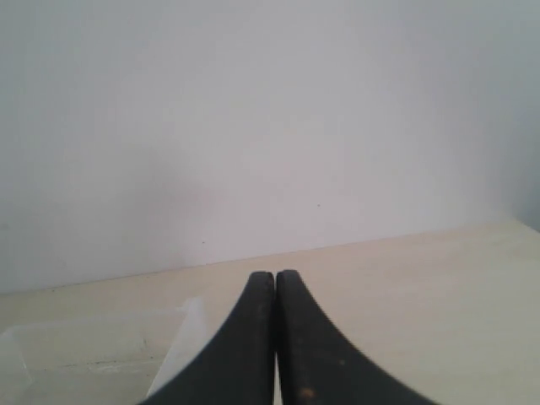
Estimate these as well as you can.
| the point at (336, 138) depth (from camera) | 26 inches |
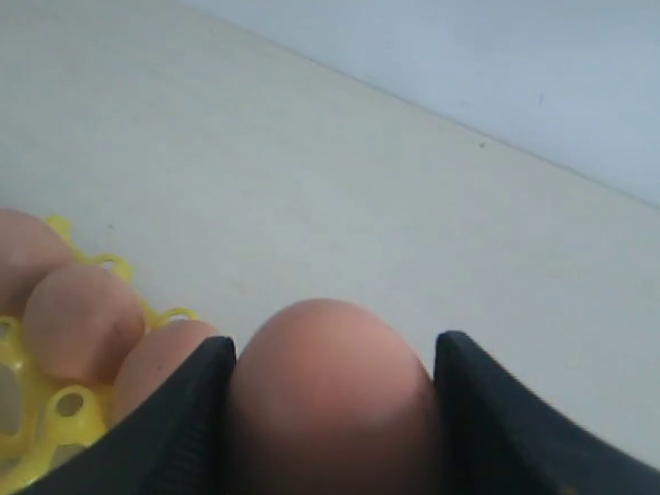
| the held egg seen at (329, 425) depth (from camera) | 4 inches |
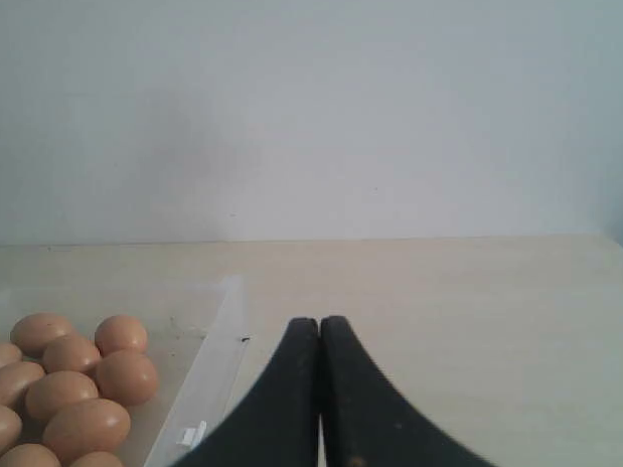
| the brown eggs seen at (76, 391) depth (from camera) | 15 inches |
